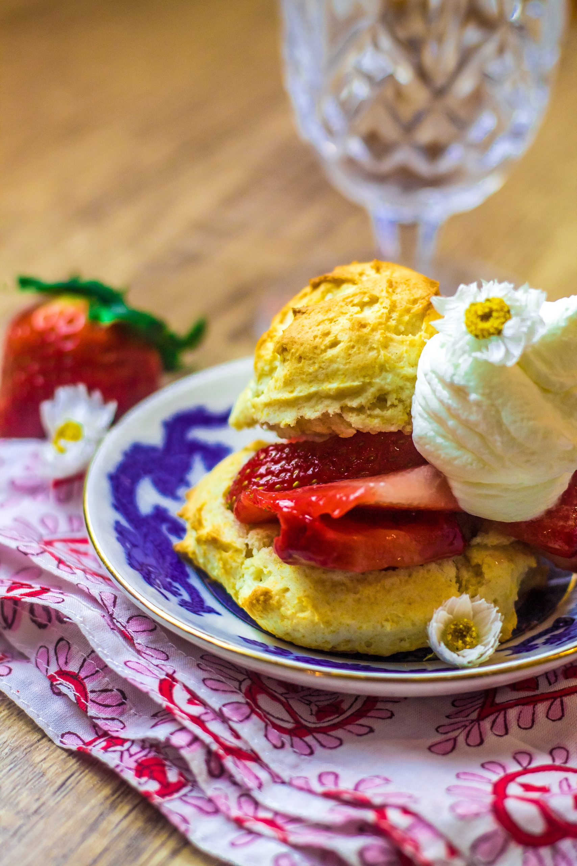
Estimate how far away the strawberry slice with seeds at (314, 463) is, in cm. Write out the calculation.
Opposite edges: (228, 495), (421, 455)
Actual span ≈ 3.8 cm
Span in the image = √((421 − 228)² + (495 − 455)²) = 197 px
Focal length ≈ 1770 px
Depth = focal length × actual span / span in the image = 1770 × 3.8 / 197 = 34.1 cm
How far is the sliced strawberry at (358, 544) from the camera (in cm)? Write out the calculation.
Opposite edges: (273, 542), (466, 543)
Actual span ≈ 3.6 cm
Span in the image = √((466 − 273)² + (543 − 542)²) = 193 px
Depth = focal length × actual span / span in the image = 1770 × 3.6 / 193 = 33.0 cm
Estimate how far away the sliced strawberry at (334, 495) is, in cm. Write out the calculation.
Opposite edges: (237, 501), (450, 488)
Actual span ≈ 4.0 cm
Span in the image = √((450 − 237)² + (501 − 488)²) = 213 px
Depth = focal length × actual span / span in the image = 1770 × 4.0 / 213 = 33.2 cm
